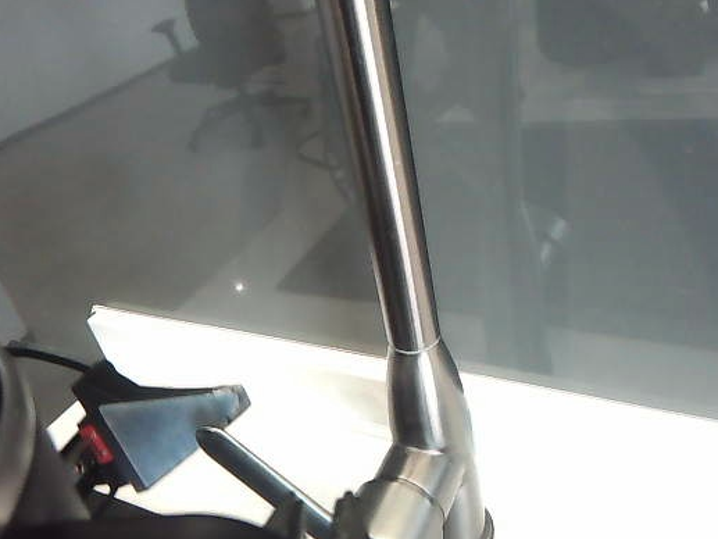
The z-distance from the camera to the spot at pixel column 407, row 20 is 11.0 inches.
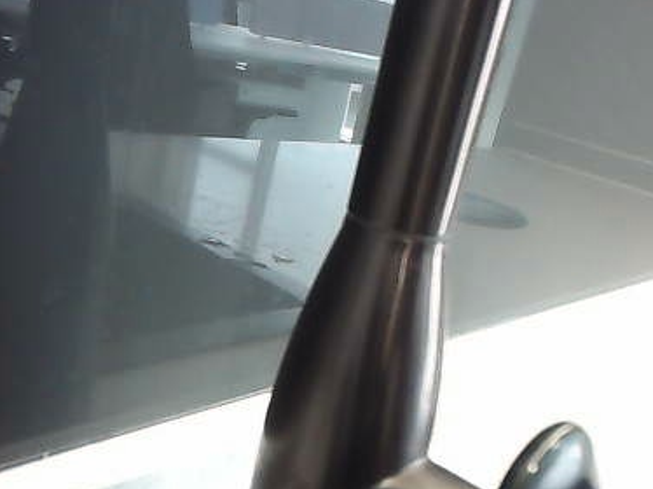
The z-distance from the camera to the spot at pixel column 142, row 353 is 9.6 inches.
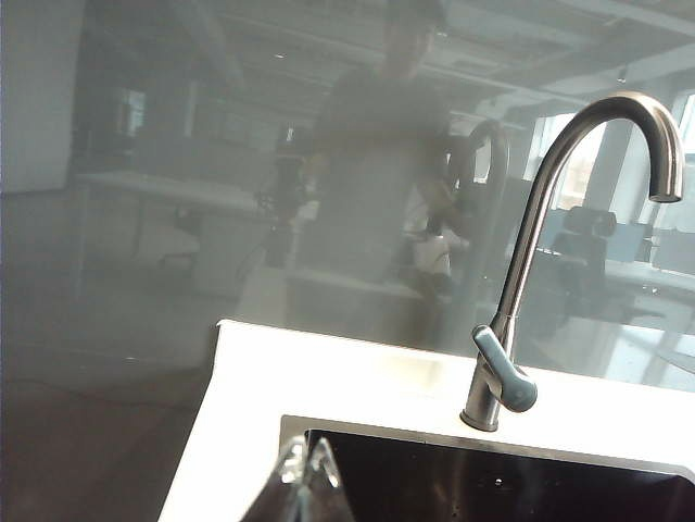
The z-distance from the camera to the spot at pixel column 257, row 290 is 24.9 inches.
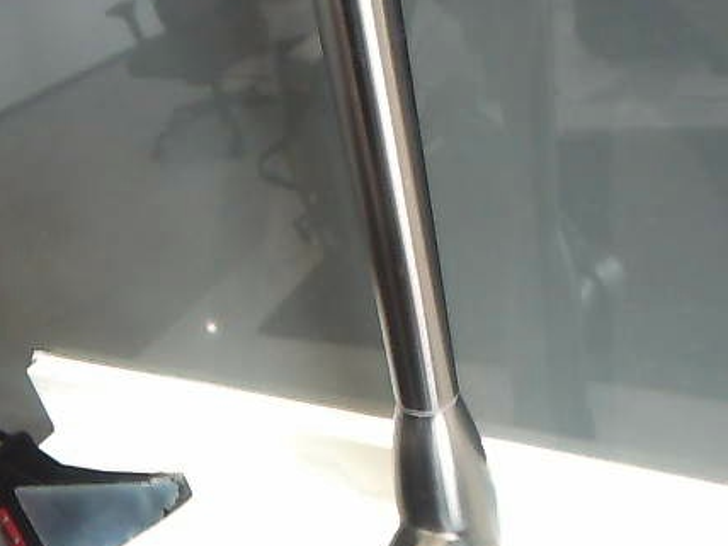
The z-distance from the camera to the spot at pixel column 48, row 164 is 16.4 inches.
